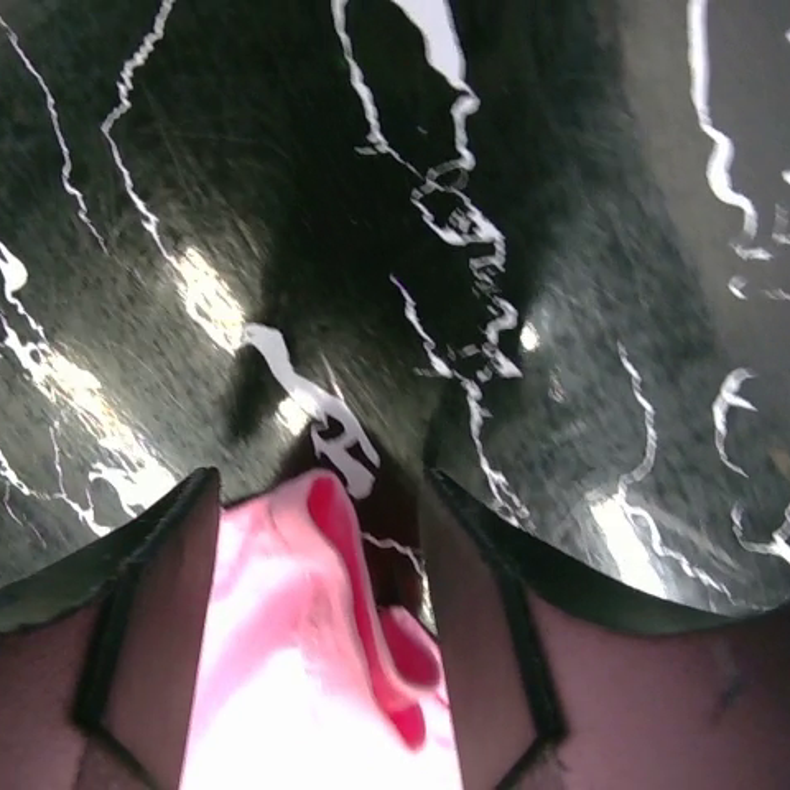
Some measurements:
the pink cloth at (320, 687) distance from fingertips = 4.5 cm.
